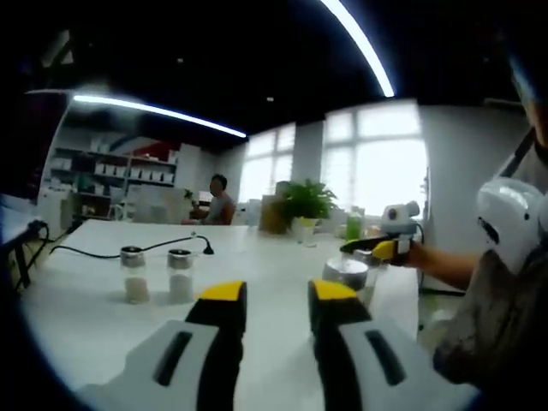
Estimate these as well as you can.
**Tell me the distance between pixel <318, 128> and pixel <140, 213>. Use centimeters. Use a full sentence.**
Pixel <318, 128> and pixel <140, 213> sit about 303 centimetres from each other.

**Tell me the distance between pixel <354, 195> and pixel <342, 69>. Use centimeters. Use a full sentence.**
Pixel <354, 195> and pixel <342, 69> sit about 195 centimetres from each other.

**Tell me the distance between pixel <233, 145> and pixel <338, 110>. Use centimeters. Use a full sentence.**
Pixel <233, 145> and pixel <338, 110> sit about 328 centimetres from each other.

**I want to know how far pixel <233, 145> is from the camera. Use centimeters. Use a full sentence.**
Pixel <233, 145> lies at roughly 501 centimetres from the camera.

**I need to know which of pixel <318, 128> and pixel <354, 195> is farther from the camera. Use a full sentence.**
Between pixel <318, 128> and pixel <354, 195>, the one lying at greater depth is pixel <318, 128>.

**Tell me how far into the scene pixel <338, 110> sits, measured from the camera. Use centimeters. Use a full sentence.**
The distance from the camera to pixel <338, 110> is 278 centimetres.

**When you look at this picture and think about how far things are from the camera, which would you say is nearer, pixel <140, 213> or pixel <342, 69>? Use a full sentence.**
Between pixel <342, 69> and pixel <140, 213>, the nearer to the camera turns out to be pixel <140, 213>.

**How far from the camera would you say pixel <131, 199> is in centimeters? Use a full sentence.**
Pixel <131, 199> appears at a camera distance of 180 centimetres.

